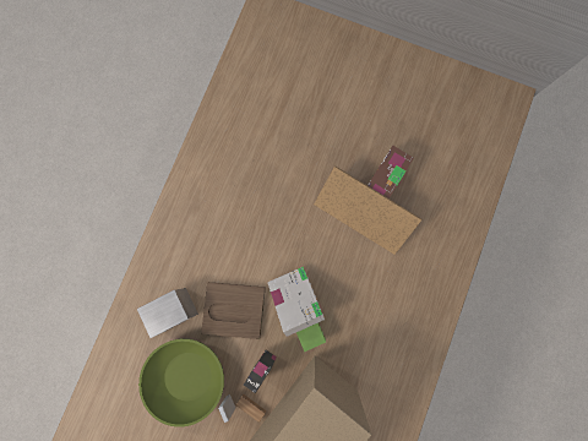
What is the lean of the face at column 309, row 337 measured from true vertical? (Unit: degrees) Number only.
90

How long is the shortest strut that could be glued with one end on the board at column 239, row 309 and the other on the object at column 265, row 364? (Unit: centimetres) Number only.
2.2

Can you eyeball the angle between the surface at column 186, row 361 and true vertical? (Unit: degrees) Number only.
90

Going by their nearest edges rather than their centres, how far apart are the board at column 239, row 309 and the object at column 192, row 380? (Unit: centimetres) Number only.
1.5

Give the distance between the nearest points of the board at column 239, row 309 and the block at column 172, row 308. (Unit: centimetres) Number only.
1.2

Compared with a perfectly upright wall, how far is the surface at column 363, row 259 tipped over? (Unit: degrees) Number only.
90

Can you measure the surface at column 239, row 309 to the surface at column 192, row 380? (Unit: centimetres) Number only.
15.0

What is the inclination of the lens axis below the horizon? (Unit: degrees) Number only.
83

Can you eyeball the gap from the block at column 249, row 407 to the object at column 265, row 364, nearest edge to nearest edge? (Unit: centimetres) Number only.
4.1

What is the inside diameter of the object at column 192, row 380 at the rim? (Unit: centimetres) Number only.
13.8

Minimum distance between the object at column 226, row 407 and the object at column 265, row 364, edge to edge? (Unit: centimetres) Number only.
5.6

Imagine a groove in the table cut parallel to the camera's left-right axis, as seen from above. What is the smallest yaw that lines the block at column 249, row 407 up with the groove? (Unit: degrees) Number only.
35

